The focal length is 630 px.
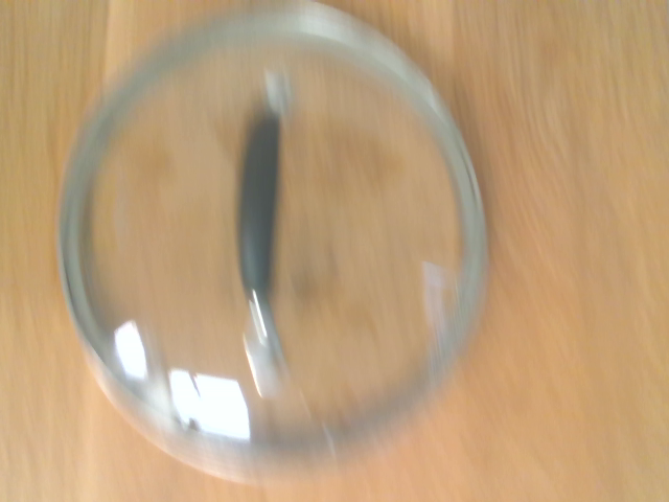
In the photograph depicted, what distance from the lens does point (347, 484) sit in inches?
10.16

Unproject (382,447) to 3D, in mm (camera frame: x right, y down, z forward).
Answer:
(19, 83, 261)

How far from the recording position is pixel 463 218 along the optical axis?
10.82 inches

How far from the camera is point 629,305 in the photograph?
10.49 inches

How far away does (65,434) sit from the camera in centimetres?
25.9

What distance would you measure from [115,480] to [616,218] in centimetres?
23.4

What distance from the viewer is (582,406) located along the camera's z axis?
0.27m

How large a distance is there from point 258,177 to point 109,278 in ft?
0.25

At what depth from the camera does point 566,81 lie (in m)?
0.28

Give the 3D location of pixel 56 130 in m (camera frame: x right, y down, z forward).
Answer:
(-0.121, -0.050, 0.277)

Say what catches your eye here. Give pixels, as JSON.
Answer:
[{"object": "whole lid", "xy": [269, 246]}]

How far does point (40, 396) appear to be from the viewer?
0.26m

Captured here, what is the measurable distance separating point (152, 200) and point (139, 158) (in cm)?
1.9

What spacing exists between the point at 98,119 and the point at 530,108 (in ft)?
0.62

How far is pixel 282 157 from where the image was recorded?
277 mm
